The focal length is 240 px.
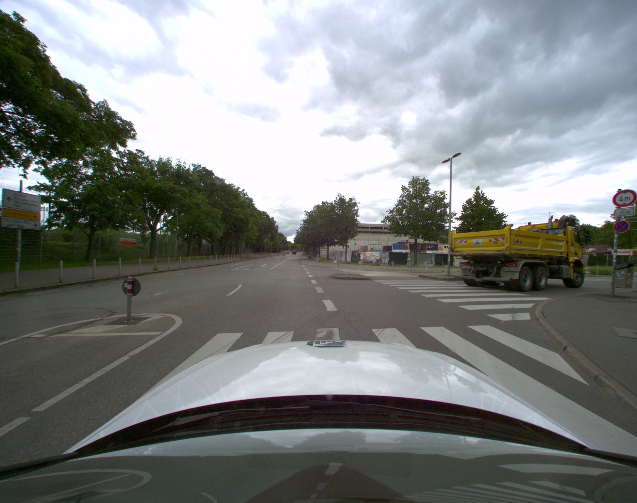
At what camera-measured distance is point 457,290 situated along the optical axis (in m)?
9.98

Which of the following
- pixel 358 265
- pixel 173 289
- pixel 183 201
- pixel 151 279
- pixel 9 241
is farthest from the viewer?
pixel 358 265

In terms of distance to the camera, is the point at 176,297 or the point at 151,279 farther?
the point at 151,279

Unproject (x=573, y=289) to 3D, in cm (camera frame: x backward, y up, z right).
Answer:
(-1111, -181, 1170)

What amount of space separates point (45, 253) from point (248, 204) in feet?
107

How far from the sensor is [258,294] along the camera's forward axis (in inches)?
343

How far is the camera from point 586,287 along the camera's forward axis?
1225 centimetres

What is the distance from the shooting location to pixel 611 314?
18.2 ft

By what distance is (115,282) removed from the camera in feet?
37.5

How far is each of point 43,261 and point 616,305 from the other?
97.5ft

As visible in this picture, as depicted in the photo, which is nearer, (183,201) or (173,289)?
(173,289)

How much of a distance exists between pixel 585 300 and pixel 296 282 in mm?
10822

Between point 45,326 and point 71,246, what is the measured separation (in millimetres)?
24857

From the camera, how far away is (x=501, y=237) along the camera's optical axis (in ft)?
31.0

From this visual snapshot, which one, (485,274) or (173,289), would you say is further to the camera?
(485,274)

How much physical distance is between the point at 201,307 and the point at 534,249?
12.9m

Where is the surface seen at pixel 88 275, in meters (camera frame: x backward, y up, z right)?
(-12.68, -1.36, -12.46)

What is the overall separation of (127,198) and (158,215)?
21.8 ft

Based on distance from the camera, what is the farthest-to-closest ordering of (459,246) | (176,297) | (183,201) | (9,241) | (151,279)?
(183,201) > (9,241) > (151,279) > (459,246) > (176,297)

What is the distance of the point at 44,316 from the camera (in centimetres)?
554

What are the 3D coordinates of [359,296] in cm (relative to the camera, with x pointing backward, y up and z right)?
(-817, -158, 126)

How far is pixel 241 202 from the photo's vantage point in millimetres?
46367

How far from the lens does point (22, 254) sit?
16.7 m
